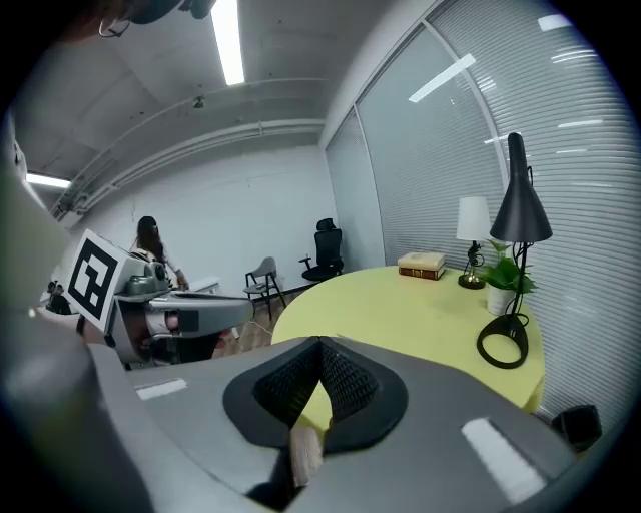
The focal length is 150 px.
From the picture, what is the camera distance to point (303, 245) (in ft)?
8.250

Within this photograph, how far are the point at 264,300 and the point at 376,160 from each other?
250.0 centimetres

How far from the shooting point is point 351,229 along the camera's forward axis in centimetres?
212.9

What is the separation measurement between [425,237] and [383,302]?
72.6cm

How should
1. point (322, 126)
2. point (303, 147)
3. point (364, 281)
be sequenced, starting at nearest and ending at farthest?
point (364, 281)
point (322, 126)
point (303, 147)

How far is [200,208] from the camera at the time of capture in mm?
2050

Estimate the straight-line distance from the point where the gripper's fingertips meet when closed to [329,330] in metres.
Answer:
0.420

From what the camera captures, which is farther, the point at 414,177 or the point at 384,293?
the point at 414,177

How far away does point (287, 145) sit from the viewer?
7.321ft

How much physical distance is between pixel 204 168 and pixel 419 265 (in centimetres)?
319.3

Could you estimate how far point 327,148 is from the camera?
2.158 metres

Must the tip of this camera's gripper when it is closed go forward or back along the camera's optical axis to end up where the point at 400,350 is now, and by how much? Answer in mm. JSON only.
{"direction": "forward", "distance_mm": 225}

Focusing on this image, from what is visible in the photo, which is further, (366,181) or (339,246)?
(339,246)

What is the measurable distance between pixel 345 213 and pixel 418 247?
133.5 centimetres

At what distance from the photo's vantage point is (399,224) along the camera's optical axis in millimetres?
1212

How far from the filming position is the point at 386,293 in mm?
652

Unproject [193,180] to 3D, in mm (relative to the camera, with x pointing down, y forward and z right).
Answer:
(-1317, 1948, -2169)

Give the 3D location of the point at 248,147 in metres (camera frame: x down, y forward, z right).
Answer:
(-1.883, 2.093, -1.235)

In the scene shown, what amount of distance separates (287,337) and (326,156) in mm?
2704

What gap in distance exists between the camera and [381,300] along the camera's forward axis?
60.0 cm

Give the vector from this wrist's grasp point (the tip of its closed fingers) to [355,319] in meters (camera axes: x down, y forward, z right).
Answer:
(0.166, 0.408, 0.128)

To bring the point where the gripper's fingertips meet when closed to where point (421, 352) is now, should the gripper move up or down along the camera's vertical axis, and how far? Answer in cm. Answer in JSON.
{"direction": "down", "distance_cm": 18.3}

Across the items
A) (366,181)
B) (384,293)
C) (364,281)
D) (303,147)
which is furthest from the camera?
(303,147)

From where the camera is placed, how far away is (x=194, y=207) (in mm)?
2021

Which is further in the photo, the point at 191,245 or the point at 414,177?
the point at 191,245

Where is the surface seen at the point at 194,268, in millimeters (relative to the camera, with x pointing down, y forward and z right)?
(166, 2124, -2149)

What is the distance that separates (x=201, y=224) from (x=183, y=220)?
0.369 meters
